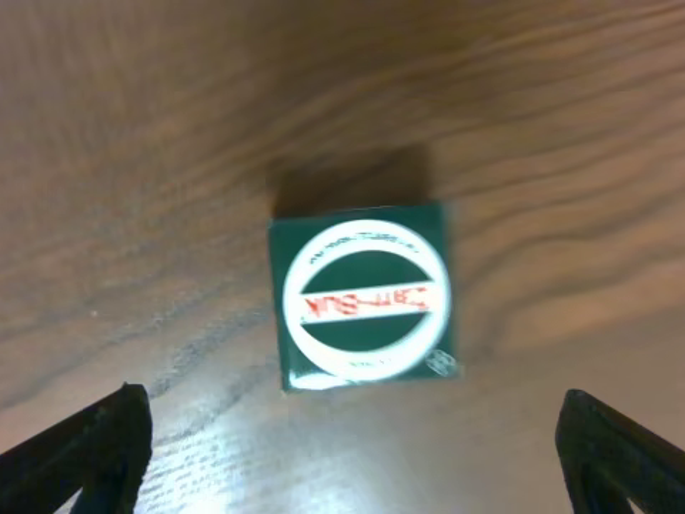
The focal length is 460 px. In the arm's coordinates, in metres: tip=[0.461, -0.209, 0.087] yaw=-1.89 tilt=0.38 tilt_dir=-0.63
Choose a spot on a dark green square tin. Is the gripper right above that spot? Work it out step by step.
Dark green square tin: at (364, 304)
Spot straight below the gripper: (330, 345)
Gap right in the image ≈ 0.011 m
Gap up in the image ≈ 0.013 m
Image right, in the arm's axes = (cos(yaw), sin(yaw)) = (cos(-1.89), sin(-1.89)) = (-0.314, -0.949)
Image up, in the arm's axes = (-sin(yaw), cos(yaw)) = (0.949, -0.314)
Move = gap right × image right + gap up × image up = 0.011 × (-0.314, -0.949) + 0.013 × (0.949, -0.314) = (0.009, -0.015) m
Target = tip + move = (0.461, -0.209) + (0.009, -0.015) = (0.470, -0.224) m
Length of the move = √(0.009² + (-0.015)²) = 0.017 m
Lined up (within 0.02 m)? 0.017 < 0.02, so yes
